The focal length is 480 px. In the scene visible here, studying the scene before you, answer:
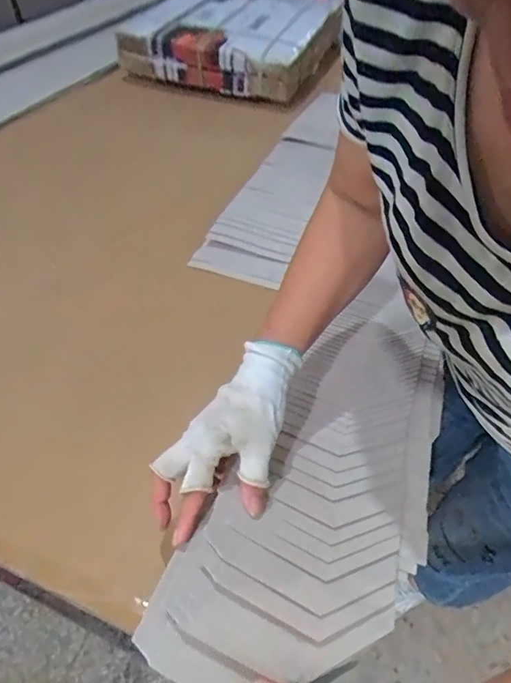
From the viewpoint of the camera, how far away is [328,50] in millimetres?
1163

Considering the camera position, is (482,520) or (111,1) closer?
(482,520)

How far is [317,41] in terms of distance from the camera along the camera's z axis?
3.665ft

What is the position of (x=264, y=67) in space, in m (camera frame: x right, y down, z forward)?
(0.020, -0.584, 1.012)

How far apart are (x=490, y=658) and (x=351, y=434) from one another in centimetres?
84.3

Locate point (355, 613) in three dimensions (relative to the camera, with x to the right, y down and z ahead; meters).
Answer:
(0.081, 0.218, 0.384)

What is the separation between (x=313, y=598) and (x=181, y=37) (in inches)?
42.83

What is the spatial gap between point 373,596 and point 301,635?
7.6cm

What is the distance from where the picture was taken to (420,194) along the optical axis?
28.8 cm

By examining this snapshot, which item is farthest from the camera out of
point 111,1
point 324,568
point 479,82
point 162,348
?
point 111,1

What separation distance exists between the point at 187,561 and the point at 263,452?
9.9 centimetres

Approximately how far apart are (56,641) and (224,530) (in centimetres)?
84.3

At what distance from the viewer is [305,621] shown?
0.362 m

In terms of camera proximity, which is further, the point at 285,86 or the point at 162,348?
the point at 285,86

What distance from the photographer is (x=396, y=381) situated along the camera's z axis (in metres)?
0.546

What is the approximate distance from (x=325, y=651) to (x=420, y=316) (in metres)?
0.260

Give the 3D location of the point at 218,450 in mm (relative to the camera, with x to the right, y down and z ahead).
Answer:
(-30, 88, 387)

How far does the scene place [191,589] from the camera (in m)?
0.352

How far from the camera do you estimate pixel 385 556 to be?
0.420m

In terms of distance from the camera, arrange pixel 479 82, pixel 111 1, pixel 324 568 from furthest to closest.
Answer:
1. pixel 111 1
2. pixel 324 568
3. pixel 479 82

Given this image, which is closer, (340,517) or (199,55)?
(340,517)

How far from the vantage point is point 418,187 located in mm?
288

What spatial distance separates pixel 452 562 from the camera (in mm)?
688
